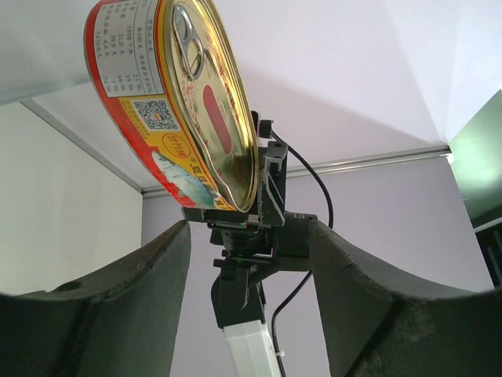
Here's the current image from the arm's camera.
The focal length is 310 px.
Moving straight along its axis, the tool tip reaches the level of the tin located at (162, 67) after 4 cm.
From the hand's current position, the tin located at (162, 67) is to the left.
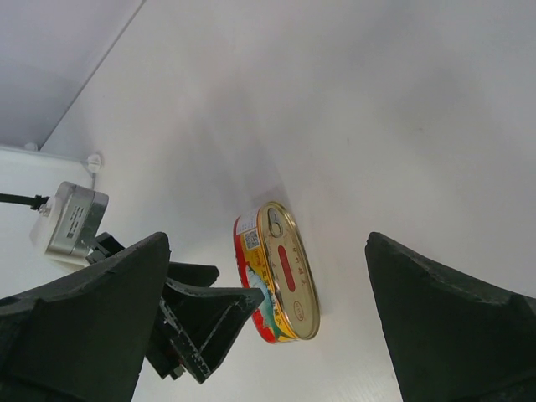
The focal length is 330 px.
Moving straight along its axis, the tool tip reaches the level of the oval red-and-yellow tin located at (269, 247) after 9 cm.
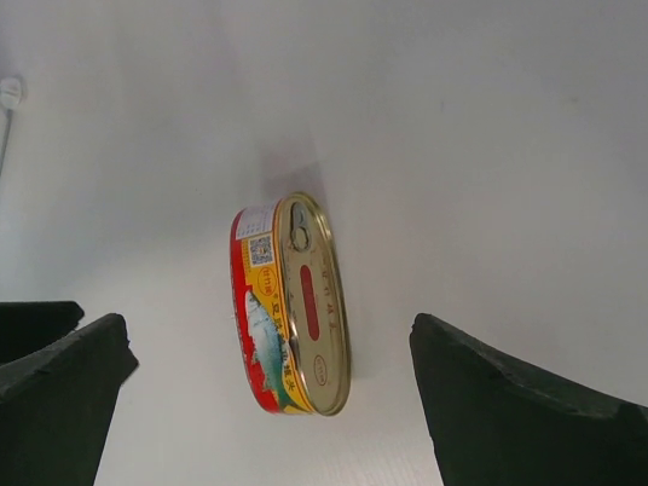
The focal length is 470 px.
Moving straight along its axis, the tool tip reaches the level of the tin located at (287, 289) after 9 cm.
